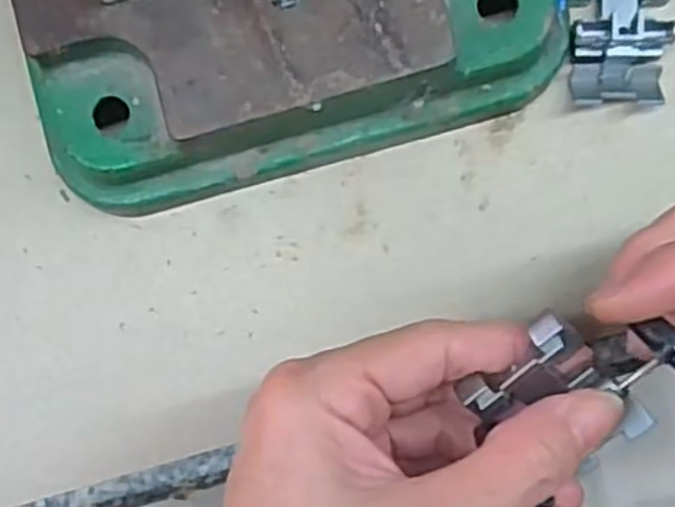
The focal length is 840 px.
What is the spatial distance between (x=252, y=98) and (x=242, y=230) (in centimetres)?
5.2

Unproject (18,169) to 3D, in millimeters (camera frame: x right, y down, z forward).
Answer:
(-108, -28, 279)

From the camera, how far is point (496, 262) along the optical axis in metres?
0.271

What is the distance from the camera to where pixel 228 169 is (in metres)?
0.265

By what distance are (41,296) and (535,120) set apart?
172 millimetres

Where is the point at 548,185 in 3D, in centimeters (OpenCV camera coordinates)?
(6.7, -2.1, 27.6)

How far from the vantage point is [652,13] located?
28.4 centimetres

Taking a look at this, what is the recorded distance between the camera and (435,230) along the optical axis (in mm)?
275

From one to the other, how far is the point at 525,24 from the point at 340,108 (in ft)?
0.200

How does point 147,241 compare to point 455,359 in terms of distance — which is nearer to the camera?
point 455,359

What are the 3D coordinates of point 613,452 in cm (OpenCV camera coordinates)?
(15.0, 11.0, 46.0)

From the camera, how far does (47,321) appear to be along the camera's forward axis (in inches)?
10.68

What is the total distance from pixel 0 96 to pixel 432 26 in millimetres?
145

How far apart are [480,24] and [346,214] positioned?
0.070m

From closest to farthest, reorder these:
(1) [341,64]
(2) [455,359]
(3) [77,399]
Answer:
(2) [455,359], (1) [341,64], (3) [77,399]

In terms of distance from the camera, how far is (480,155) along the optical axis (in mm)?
279

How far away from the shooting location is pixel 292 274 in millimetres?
274

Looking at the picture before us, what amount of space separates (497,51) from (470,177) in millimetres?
41

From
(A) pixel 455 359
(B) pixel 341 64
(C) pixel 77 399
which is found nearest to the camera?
(A) pixel 455 359

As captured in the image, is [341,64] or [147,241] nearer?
[341,64]

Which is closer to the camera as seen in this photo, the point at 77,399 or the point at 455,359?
the point at 455,359

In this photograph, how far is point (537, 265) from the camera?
0.270 m

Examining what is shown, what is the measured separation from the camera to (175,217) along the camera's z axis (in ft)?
0.905
